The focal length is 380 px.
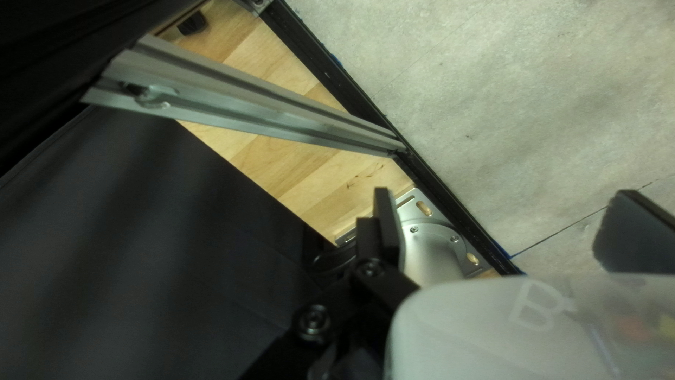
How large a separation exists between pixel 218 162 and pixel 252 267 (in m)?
0.15

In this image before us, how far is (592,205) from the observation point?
0.46m

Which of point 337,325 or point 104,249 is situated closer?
point 337,325

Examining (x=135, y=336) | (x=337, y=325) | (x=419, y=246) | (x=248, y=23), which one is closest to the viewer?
(x=337, y=325)

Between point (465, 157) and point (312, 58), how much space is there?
0.20 metres

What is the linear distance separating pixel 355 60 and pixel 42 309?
0.35 metres

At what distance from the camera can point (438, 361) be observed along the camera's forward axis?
6.7 cm

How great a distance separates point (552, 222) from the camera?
1.561ft

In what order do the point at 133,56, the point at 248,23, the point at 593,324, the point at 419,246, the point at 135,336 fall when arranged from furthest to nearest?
the point at 419,246
the point at 135,336
the point at 248,23
the point at 133,56
the point at 593,324

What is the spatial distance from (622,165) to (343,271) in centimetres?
34.1

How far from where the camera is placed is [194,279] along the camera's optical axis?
1.440 ft

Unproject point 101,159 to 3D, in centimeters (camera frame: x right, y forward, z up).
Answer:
(-25.5, 40.6, 3.4)

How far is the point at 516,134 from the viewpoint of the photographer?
0.40 metres

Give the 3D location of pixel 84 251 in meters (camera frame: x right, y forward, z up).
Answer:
(-0.241, 0.357, -0.058)

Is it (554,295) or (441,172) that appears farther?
(441,172)

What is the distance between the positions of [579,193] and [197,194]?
46.1cm

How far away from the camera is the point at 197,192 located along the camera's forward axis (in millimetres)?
461

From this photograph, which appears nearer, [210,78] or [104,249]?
[210,78]

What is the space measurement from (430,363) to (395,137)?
12.59 inches

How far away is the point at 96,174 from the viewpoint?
15.43 inches

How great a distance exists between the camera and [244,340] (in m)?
0.47

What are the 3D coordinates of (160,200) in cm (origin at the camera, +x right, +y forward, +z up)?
(-20.2, 42.8, -1.1)

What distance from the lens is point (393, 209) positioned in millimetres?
129
